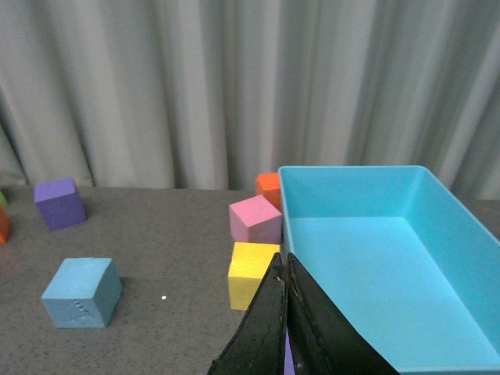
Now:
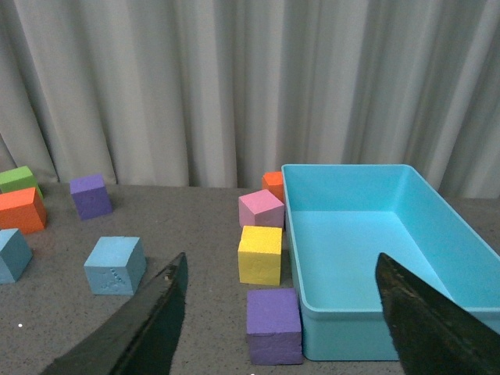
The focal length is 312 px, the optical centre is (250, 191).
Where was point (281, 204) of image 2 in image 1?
[278, 213]
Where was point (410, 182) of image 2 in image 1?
[424, 185]
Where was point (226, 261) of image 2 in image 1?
[216, 281]
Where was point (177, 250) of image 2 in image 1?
[159, 268]
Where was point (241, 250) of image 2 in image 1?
[231, 275]
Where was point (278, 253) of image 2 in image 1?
hidden
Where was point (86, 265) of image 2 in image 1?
[44, 297]
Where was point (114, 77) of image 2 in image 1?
[83, 65]
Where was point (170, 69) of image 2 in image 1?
[148, 55]
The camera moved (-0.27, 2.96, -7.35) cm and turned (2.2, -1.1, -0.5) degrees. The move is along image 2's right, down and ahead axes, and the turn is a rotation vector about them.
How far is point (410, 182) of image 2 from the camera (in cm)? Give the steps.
In image 1: (424, 185)
Lens distortion: small
With the camera's turn undone = (424, 185) rotated by (-2.2, 1.1, 0.5) degrees = (432, 199)
Disparity in x = 432 - 410 = 22 px
Pixels from centre = 432 - 250 = 182 px
Depth = (focal length × move right - pixels from centre × move ahead) / disparity = (312 × (-0.27) - 182 × (-7.35)) / 22 = (-84.24 - (-1337.7)) / 22 = 1253.46 / 22 = 57.0 cm
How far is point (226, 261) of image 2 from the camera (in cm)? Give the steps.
In image 1: (216, 281)
Lens distortion: small
With the camera's turn undone = (216, 281) rotated by (-2.2, 1.1, 0.5) degrees = (221, 294)
Disparity in y = 294 - 261 = 33 px
Pixels from centre = 294 - 191 = 103 px
Depth = (focal length × move down - pixels from centre × move ahead) / disparity = (312 × 2.96 - 103 × (-7.35)) / 33 = (923.52 - (-757.05)) / 33 = 1680.57 / 33 = 50.9 cm
